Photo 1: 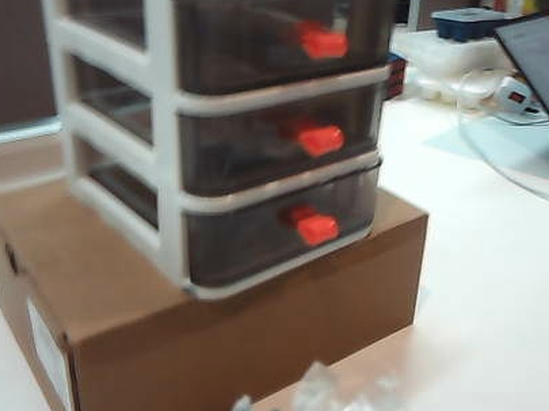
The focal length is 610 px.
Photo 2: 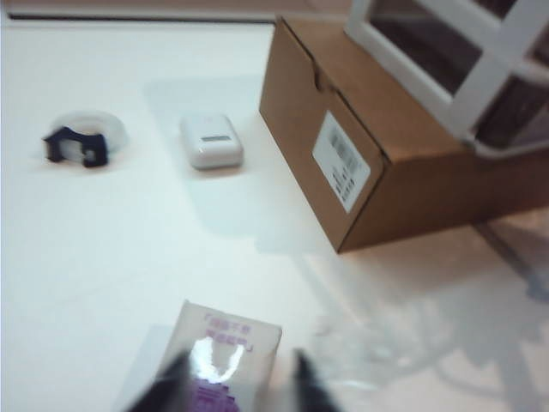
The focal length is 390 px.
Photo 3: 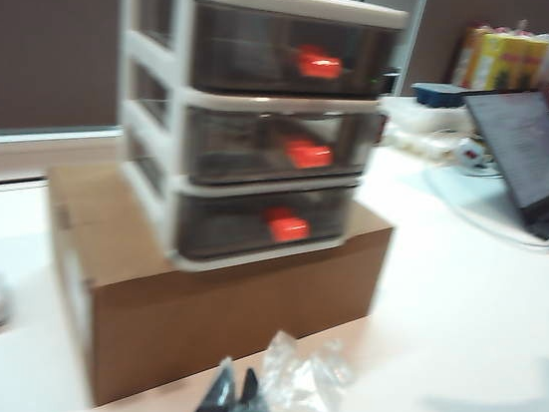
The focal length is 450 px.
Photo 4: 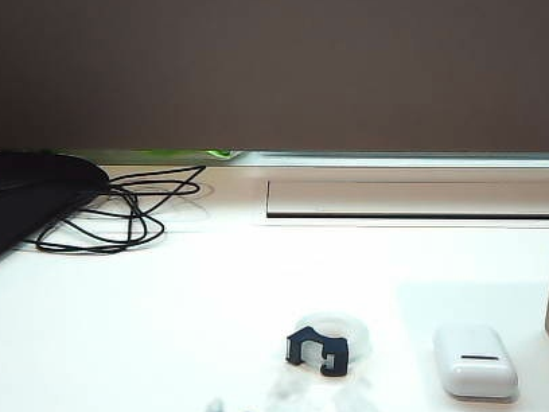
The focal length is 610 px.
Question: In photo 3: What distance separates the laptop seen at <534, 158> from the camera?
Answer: 71.1 cm.

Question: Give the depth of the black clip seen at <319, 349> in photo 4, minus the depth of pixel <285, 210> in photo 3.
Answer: 8.3 cm.

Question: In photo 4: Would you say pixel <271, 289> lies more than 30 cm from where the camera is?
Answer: Yes.

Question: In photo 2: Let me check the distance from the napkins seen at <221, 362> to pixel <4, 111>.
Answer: 26.1 cm.

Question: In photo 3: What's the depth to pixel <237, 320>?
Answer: 32.1 cm.

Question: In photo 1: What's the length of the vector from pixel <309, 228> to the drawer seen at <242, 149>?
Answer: 5.9 cm.

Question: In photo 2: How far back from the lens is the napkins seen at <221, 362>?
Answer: 17.4 cm.

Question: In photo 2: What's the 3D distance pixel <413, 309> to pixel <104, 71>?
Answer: 32.8 cm.

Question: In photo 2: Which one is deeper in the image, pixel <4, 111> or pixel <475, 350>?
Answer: Pixel <4, 111>.

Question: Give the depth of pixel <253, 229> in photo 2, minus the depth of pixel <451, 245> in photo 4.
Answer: -25.5 cm.

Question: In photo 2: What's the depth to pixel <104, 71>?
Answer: 35.7 cm.

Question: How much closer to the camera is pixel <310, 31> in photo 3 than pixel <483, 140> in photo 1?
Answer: 51.8 cm.

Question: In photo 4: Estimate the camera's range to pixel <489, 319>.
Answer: 42.8 cm.

